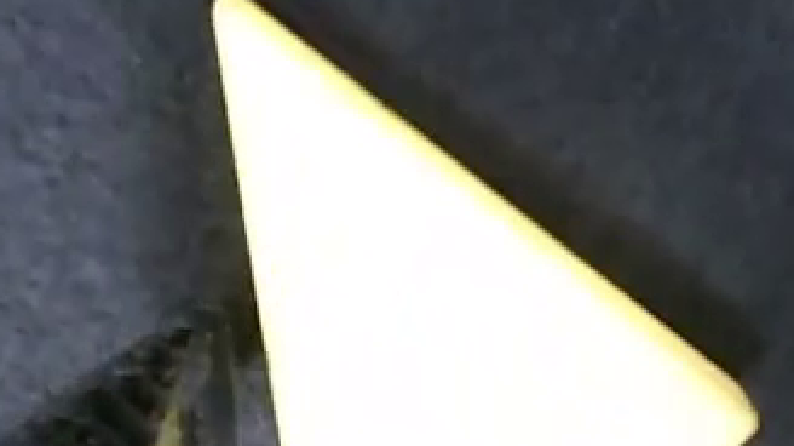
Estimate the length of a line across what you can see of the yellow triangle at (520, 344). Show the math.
Real size ≈ 5.0 cm
Edge pixels: (270, 385), (739, 310)
Apparent size = √((739 - 270)² + (385 - 310)²) = 475 px
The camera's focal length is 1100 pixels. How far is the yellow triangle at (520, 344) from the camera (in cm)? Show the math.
Distance = focal length · real size / apparent size = 1100 · 5.0 / 475 = 11.6 cm
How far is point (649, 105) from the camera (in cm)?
10.7
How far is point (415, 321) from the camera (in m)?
0.114
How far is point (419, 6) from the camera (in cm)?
10.5
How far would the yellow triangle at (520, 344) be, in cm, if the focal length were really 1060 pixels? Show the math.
Distance = focal length · real size / apparent size = 1060 · 5.0 / 475 = 11.2 cm
